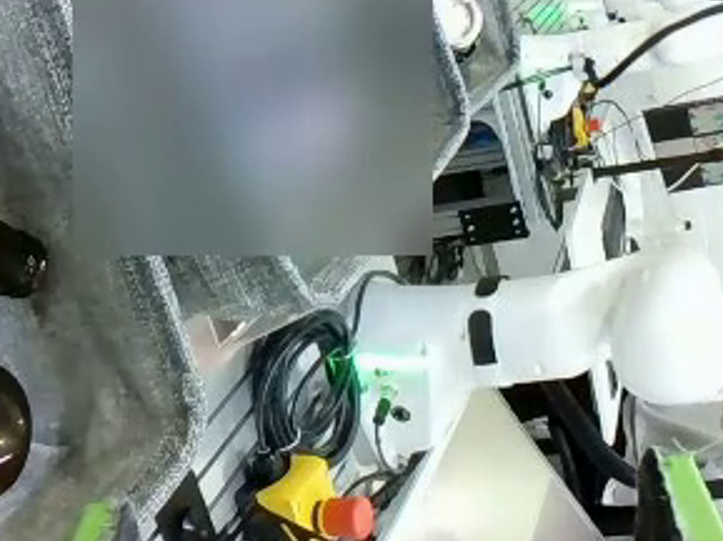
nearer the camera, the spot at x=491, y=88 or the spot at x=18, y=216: spot at x=18, y=216
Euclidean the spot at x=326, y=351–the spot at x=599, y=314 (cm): 27.1
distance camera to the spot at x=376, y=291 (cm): 99.2
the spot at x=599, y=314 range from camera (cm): 86.4
